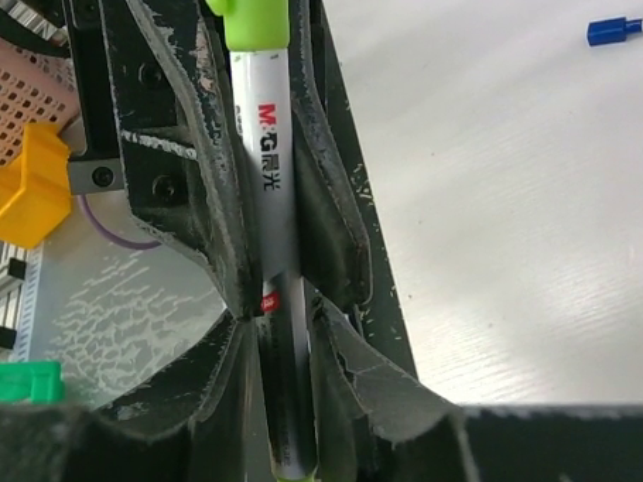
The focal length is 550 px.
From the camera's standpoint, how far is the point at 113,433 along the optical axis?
1.42 inches

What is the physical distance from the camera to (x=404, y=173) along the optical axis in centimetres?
45.7

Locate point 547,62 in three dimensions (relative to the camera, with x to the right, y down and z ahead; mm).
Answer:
(168, -132, 419)

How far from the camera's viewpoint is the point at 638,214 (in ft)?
1.130

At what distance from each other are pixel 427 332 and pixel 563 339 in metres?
0.089

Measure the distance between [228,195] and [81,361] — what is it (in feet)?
1.955

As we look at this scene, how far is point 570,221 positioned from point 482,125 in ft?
0.352

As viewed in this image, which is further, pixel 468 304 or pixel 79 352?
pixel 79 352

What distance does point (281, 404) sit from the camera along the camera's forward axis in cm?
11.6

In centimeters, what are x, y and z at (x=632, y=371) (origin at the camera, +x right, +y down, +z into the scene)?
(17.3, 7.2, 31.5)

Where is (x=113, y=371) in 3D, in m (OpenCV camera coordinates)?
(-0.220, 0.138, 0.569)

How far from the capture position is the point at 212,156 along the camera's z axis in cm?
9.6

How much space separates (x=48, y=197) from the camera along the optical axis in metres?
0.724

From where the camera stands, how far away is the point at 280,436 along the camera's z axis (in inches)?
4.67

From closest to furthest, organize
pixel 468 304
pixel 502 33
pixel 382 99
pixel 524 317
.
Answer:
1. pixel 524 317
2. pixel 468 304
3. pixel 502 33
4. pixel 382 99

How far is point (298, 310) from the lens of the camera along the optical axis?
110 millimetres

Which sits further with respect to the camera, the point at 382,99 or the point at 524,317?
the point at 382,99

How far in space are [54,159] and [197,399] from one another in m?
0.806

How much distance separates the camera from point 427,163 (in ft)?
1.469

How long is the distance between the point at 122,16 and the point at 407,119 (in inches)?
14.58

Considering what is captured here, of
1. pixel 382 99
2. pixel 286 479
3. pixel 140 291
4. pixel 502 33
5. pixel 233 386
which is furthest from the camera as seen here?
pixel 140 291

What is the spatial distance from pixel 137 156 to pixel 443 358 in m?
0.289

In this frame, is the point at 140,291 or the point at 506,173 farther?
the point at 140,291
